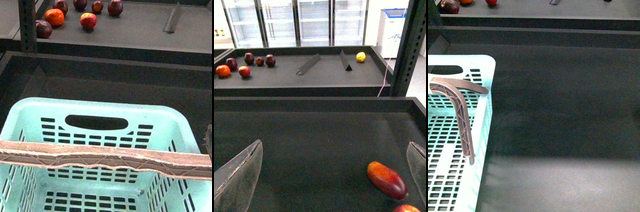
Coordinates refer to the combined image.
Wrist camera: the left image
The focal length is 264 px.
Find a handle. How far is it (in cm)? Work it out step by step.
Location: (101, 158)
Opposite edges: (104, 167), (106, 147)
Span in the image = sqrt((106 - 104)**2 + (167 - 147)**2) = 20 px
Real span ~ 1.8 cm
Depth = focal length * real span / span in the image = 264 * 1.8 / 20 = 23.8 cm
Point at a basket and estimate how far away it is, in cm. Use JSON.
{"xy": [91, 197], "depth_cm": 49.4}
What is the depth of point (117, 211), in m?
0.471
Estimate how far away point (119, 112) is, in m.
0.417
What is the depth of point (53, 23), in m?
1.184
